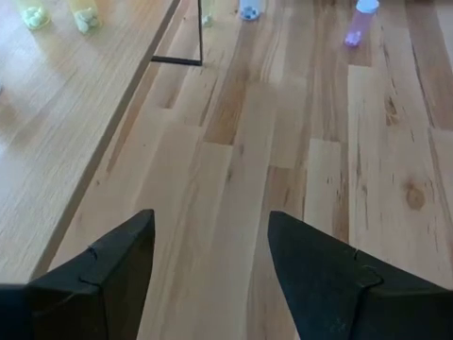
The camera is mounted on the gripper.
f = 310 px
(1) Suppose a hand presses on the camera-view left side of the pink bottle at pixel x=362, y=14 and shoves it sideways; will the pink bottle at pixel x=362, y=14 go toward the gripper or away from the gripper?
A. toward the gripper B. away from the gripper
Solution: B.
(2) When painting this scene from back to front, would the yellowish bottle at pixel x=88, y=25 be painted before the pink bottle at pixel x=362, y=14?
A. yes B. no
Solution: B.
(3) If the camera image were accidentally flipped horizontally twice, which side of the gripper would the pink bottle at pixel x=362, y=14 be on, left or right?
A. right B. left
Solution: A.
(4) From the camera's view, which way should the gripper move to get away from the yellowish bottle at pixel x=88, y=25: left or right?
A. right B. left
Solution: A.
(5) In a re-render with exponential distance fog, which would show stronger contrast, the yellowish bottle at pixel x=88, y=25 or the pink bottle at pixel x=362, y=14?
A. the pink bottle B. the yellowish bottle
Solution: B.
(6) Taking the yellowish bottle at pixel x=88, y=25 as zero, is the gripper's sideways error toward the camera's right or left?
A. left B. right
Solution: B.
